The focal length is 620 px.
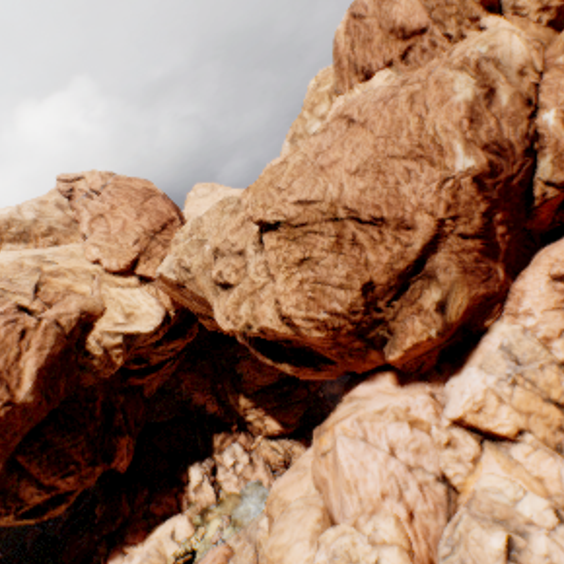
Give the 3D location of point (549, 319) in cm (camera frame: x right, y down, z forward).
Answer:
(1552, 202, 3840)

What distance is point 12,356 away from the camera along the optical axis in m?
48.9

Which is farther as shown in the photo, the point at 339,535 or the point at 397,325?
the point at 397,325

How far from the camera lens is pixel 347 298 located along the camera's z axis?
36514 millimetres

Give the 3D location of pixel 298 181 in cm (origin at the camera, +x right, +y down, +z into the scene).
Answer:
(89, -628, 3804)

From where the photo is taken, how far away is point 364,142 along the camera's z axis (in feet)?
119

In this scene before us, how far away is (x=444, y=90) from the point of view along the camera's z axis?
3564 cm

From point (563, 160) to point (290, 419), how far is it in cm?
4495

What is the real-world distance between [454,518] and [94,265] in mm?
41042

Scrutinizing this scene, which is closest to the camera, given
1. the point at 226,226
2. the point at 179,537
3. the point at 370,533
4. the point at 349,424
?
the point at 370,533

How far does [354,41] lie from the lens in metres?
47.9

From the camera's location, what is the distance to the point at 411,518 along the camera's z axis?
1350 inches

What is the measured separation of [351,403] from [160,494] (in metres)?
37.3

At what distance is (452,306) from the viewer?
3655cm

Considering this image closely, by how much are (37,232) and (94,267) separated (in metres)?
10.0

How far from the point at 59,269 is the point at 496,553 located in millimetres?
44378

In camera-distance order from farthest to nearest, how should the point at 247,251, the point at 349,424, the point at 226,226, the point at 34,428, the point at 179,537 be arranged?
1. the point at 179,537
2. the point at 34,428
3. the point at 226,226
4. the point at 247,251
5. the point at 349,424

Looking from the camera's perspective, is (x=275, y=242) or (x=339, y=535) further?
(x=275, y=242)

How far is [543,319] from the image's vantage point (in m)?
38.3

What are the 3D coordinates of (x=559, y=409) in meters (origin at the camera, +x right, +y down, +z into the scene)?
(15.26, 6.88, 36.98)

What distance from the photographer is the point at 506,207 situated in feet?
125

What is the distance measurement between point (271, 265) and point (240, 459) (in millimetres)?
38536

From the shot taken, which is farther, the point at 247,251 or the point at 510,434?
the point at 247,251
